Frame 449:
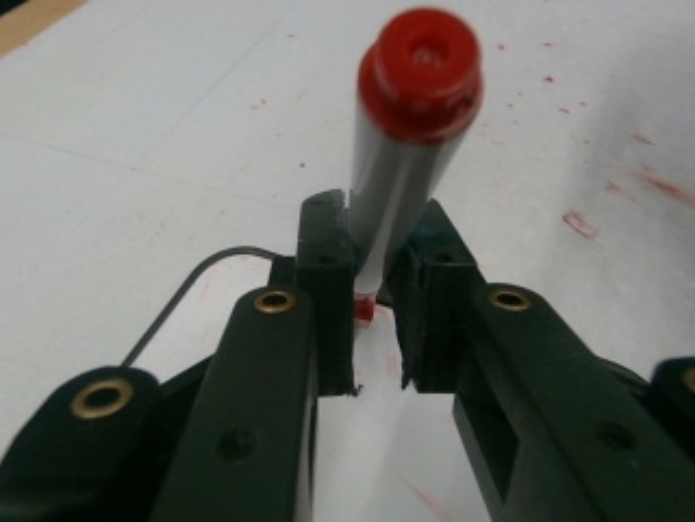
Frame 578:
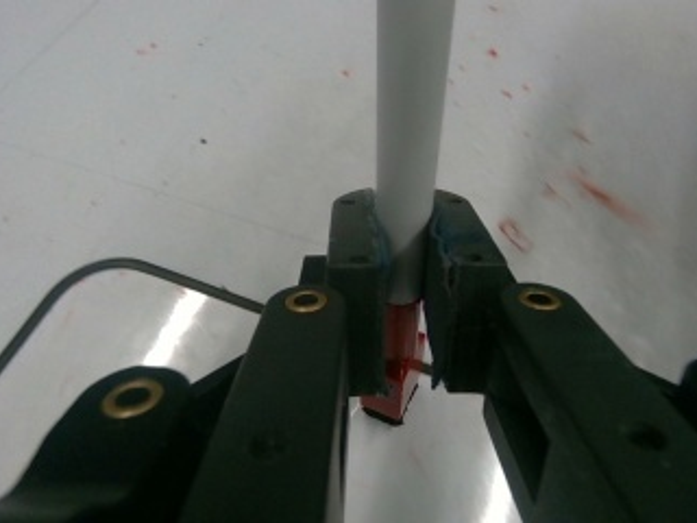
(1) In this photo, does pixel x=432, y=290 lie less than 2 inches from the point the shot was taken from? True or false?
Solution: false
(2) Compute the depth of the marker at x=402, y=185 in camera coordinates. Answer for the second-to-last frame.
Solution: about 2.7 inches
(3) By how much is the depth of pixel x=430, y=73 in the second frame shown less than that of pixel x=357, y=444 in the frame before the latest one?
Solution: 2.5 inches
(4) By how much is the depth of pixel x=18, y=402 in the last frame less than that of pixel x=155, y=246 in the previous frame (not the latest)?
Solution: 2.6 inches
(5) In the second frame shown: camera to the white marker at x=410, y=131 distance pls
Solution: about 3.0 inches
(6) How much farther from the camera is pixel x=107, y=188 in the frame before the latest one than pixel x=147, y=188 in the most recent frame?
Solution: 1.9 inches
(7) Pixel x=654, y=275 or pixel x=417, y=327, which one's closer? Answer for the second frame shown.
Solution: pixel x=417, y=327
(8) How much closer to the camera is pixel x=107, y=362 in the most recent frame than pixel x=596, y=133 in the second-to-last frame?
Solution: 3.5 inches
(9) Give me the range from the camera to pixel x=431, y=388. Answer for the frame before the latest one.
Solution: about 3.5 inches
